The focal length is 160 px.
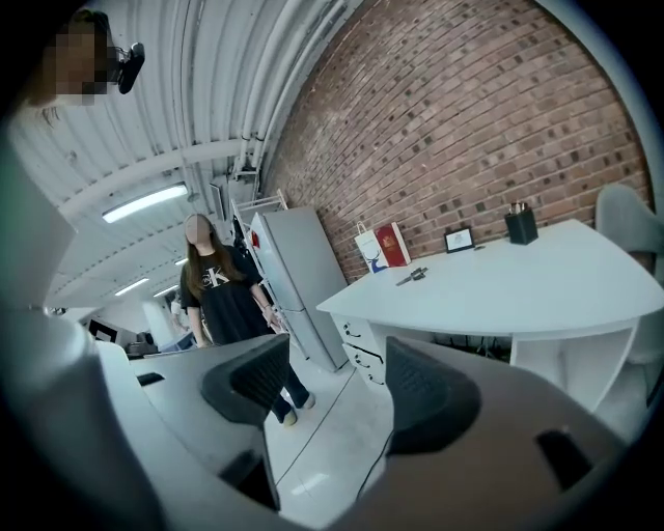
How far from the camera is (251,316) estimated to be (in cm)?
85.0

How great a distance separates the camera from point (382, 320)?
45.5 centimetres

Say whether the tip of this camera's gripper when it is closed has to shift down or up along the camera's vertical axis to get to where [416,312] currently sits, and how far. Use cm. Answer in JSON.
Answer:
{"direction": "down", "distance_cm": 8.5}

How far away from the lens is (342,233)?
1.361 m

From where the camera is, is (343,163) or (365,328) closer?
(365,328)

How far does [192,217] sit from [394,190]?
1.237 metres

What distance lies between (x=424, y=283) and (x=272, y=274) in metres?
1.171

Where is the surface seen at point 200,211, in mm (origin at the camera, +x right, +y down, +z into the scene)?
(-2715, -1077, 2544)

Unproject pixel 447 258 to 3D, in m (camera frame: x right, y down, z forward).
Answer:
(0.545, -0.023, 0.653)

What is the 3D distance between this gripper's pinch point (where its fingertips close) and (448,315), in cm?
36.1

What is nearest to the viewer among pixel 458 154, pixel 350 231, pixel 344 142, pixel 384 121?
pixel 458 154

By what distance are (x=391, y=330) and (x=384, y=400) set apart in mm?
541

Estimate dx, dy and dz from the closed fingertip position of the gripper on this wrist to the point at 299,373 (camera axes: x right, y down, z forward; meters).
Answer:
(-0.346, 1.082, 1.291)

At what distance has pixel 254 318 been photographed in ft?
2.818

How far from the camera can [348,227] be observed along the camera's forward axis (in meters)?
1.282

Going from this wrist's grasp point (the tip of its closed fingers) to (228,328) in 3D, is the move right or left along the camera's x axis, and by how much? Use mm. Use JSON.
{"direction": "left", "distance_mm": 589}

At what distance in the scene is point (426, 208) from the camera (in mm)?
757

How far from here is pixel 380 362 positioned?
0.653 m

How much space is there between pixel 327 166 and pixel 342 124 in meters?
0.352

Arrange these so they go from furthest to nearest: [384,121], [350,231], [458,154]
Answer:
[350,231] > [384,121] > [458,154]

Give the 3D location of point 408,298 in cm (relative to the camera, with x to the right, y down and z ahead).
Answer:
(25.8, 12.0, 50.6)

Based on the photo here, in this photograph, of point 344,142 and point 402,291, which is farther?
point 344,142

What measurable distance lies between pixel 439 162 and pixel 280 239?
3.726ft

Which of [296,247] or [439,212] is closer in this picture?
[439,212]

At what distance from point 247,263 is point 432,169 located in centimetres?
121.6

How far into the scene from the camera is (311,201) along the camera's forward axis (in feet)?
4.990

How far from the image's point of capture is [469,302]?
1.032 feet
